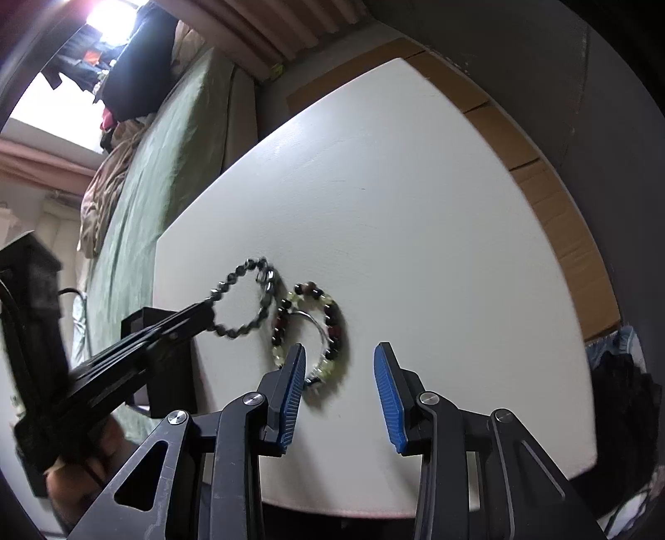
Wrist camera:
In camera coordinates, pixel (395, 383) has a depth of 8.8 centimetres.
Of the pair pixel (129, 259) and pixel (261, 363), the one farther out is pixel (129, 259).
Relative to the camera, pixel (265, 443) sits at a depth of 6.2 centimetres.
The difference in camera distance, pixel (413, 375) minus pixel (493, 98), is -41.9 centimetres.
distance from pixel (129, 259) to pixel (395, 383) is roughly 62.1 centimetres
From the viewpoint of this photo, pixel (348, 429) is 14.3 centimetres away.
